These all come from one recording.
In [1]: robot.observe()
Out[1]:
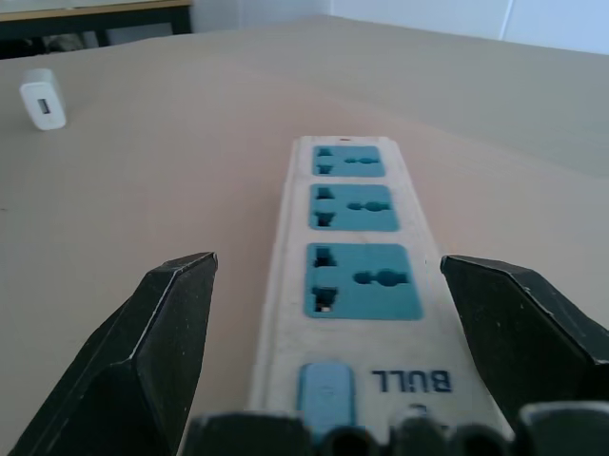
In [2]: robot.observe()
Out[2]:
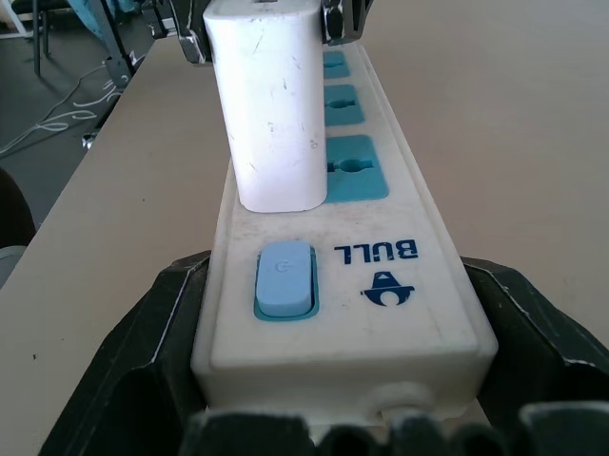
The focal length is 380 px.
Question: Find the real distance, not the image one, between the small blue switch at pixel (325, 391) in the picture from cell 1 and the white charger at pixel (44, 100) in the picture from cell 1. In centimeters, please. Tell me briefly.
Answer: The distance is about 33.7cm.

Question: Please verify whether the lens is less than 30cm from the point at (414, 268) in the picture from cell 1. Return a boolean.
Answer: True

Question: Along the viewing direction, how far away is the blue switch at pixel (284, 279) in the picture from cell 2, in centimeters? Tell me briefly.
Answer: That's 7.4cm.

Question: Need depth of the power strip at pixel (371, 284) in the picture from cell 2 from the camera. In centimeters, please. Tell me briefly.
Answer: It's roughly 7.6cm from the lens.

